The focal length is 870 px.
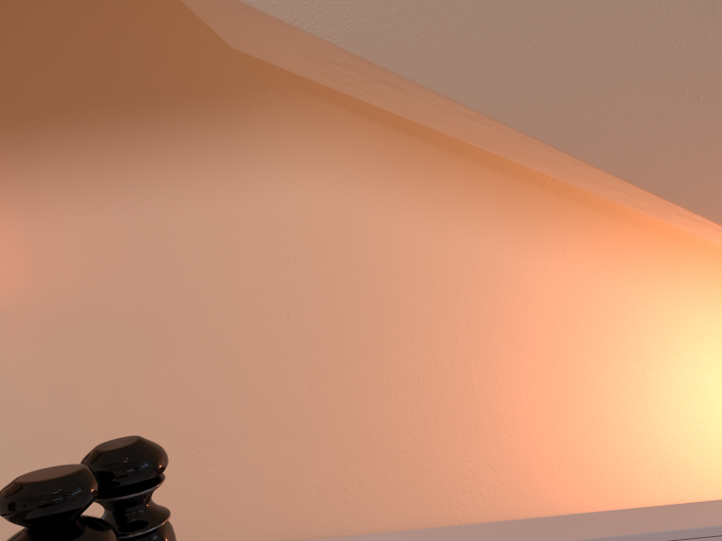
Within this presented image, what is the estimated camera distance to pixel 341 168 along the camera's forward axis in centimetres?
266

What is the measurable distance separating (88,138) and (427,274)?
1.12 m

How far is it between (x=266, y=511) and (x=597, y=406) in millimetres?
1111

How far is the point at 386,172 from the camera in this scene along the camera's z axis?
266 centimetres

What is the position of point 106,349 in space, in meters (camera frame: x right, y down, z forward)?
(-0.81, 0.25, 2.75)

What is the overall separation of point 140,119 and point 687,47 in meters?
1.72

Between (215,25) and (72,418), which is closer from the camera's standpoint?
(215,25)

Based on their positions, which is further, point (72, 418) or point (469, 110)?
point (72, 418)

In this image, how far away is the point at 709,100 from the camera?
153 centimetres

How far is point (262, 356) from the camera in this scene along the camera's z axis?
8.93 ft

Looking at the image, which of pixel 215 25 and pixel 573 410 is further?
pixel 573 410

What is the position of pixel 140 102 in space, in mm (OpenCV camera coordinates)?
(-670, -510, 2683)

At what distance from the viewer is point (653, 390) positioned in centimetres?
267

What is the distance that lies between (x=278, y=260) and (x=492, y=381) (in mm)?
767

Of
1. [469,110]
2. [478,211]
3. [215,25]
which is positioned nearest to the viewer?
[469,110]

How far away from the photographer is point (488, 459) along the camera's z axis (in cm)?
272

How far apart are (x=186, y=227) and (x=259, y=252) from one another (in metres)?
0.24

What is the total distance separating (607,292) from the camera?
8.69 feet

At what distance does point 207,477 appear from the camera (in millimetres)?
2779

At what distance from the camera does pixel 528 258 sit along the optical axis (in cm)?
265

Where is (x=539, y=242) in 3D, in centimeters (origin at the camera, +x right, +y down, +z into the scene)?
(54, -8, 265)

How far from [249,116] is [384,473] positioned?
1.19m

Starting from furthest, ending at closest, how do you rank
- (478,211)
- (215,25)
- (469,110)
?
(478,211) → (215,25) → (469,110)
